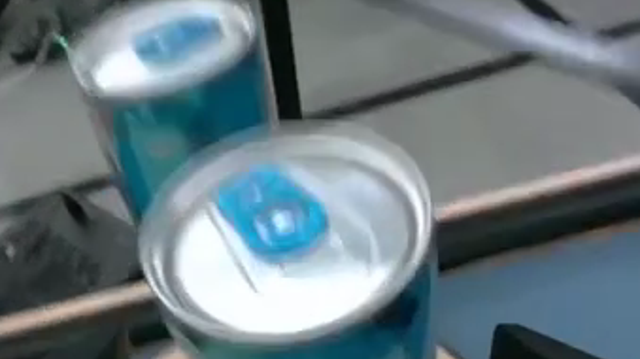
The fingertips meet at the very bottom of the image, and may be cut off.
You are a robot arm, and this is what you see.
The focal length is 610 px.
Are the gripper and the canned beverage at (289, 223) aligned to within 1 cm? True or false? false
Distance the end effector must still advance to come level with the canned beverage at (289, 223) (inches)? 0.4 in
